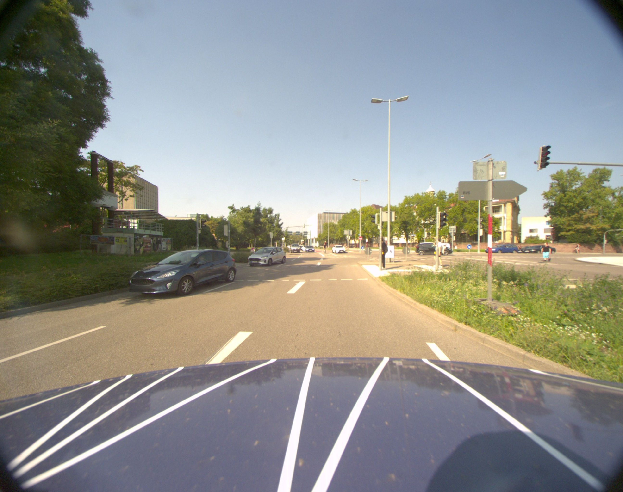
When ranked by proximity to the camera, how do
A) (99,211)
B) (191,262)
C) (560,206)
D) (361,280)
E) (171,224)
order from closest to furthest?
(191,262) → (361,280) → (99,211) → (171,224) → (560,206)

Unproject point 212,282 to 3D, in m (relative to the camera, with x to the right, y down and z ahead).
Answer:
(-3.85, 1.30, 8.39)

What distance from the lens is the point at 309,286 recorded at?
8724mm

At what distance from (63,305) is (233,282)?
4847 mm

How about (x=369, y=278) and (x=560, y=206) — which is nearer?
(x=369, y=278)

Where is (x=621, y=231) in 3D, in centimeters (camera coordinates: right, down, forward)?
(7044, -388, 4986)

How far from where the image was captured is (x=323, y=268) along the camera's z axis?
1491 cm

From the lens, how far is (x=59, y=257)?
17.7 m

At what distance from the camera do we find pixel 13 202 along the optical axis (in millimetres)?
5226

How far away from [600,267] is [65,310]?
86.6 ft

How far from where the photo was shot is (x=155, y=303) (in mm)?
6656

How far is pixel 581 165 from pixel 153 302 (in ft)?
65.5

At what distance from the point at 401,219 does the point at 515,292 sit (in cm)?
5553

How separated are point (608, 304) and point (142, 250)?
2737 cm

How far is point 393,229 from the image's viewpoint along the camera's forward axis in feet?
254

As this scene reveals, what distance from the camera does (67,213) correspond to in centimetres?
1204

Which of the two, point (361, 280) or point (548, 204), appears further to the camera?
point (548, 204)

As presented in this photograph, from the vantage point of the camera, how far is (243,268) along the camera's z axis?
16.0 metres

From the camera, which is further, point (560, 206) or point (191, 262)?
point (560, 206)

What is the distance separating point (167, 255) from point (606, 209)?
89858mm

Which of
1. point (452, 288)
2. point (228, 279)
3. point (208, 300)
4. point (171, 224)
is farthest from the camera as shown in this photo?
point (171, 224)

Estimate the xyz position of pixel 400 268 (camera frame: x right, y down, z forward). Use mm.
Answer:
(5568, 1275, 13896)

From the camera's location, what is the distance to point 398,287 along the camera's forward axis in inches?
266
